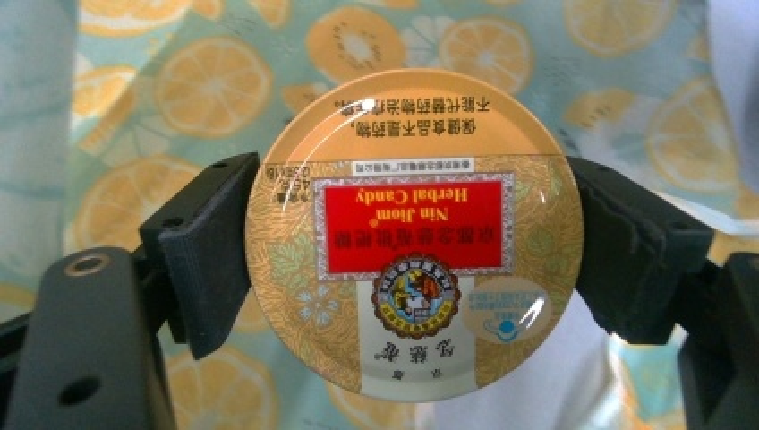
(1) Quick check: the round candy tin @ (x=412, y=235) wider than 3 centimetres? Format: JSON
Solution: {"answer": true}
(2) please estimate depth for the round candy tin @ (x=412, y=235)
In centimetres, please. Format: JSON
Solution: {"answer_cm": 7.6}
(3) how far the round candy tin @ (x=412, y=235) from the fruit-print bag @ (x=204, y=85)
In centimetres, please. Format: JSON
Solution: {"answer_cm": 14.1}
